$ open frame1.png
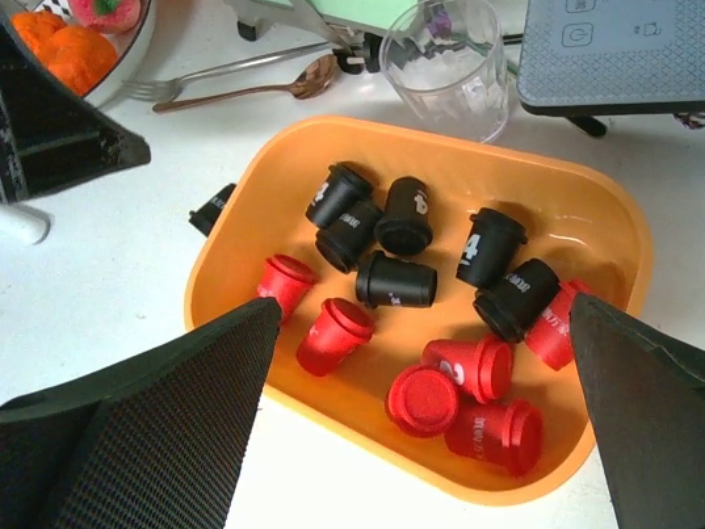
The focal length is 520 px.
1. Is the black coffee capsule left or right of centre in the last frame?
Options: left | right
right
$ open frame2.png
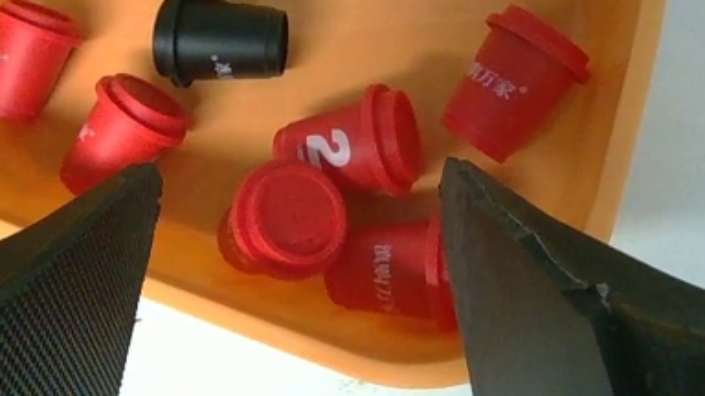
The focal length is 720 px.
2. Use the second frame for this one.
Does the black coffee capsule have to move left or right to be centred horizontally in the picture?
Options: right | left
right
